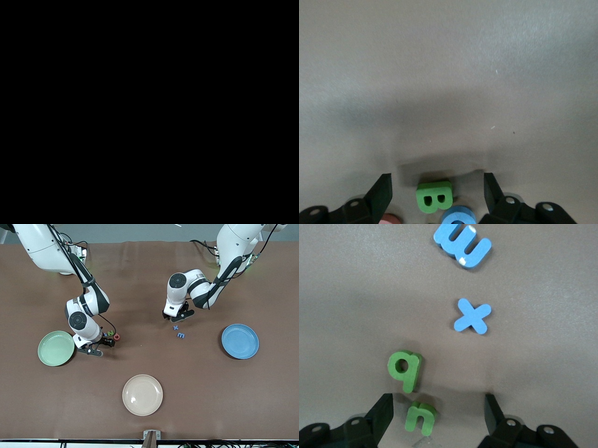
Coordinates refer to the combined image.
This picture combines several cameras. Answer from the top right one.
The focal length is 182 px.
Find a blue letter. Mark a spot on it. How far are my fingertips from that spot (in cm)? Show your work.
Where the fingertips would meet: pixel (437, 178), depth ≈ 16.4 cm
Blue letter: pixel (458, 216), depth ≈ 15.9 cm
Forward = object depth − fingertip depth = 15.9 − 16.4 = -0.5 cm
Right of the fingertips ≈ 1.9 cm
Down from the fingertips ≈ 3.2 cm
Total distance = √(forward² + right² + down²) = √((-0.5)² + 1.9² + 3.2²) = 3.8 cm
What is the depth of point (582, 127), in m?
0.15
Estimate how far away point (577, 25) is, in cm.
13.4
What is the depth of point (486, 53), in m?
0.14
